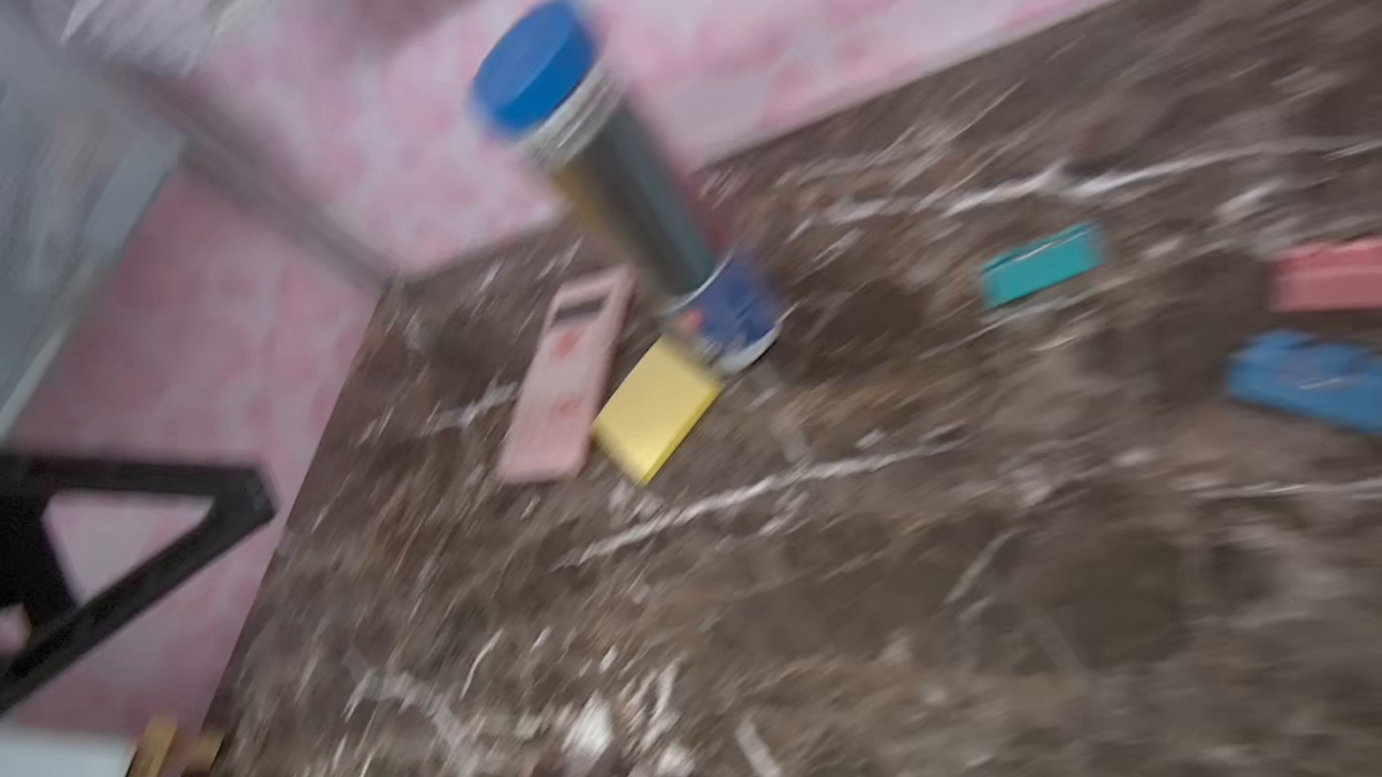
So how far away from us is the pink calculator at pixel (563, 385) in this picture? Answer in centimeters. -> 49.8 centimeters
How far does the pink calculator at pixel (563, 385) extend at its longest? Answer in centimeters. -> 16.8 centimeters
